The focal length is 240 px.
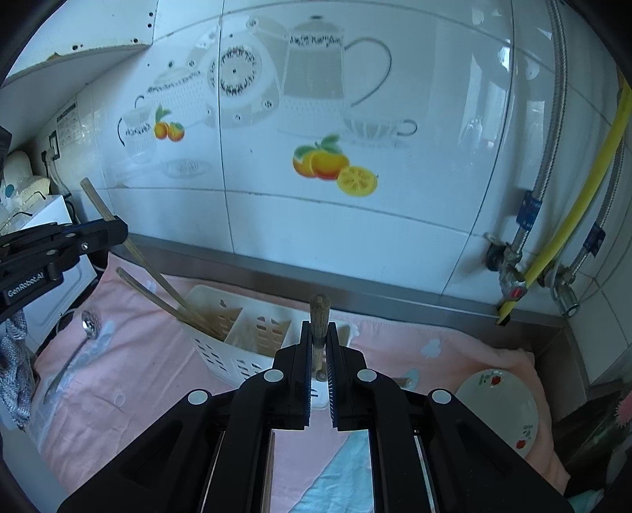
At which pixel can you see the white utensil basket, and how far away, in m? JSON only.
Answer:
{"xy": [237, 339], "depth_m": 0.263}

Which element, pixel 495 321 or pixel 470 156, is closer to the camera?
pixel 470 156

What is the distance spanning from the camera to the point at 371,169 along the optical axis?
24.8cm

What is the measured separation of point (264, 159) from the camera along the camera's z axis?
268mm

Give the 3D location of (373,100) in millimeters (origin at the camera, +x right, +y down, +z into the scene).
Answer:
(59, -171, 199)

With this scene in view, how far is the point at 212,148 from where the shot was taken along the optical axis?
26.9 centimetres

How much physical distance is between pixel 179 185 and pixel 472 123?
398 mm

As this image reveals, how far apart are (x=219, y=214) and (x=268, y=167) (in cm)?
11.5

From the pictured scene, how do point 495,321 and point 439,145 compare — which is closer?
point 439,145

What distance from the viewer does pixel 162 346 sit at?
34.9 cm

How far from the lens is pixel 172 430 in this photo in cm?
4.6

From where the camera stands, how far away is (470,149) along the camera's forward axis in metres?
0.200

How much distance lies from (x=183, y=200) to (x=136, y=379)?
1.013 feet

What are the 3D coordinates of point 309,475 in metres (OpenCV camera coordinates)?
(-0.007, 0.264, 0.227)

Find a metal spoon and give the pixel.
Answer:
[90,324]

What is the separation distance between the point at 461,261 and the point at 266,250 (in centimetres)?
28.2

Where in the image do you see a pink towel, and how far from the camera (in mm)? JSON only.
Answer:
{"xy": [130, 379], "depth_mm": 288}

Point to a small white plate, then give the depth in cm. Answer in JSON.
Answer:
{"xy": [501, 406], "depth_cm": 26.6}

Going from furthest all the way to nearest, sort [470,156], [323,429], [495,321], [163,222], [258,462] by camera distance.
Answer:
[163,222]
[495,321]
[323,429]
[470,156]
[258,462]

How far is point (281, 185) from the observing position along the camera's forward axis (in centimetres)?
28.6

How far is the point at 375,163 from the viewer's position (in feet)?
0.799
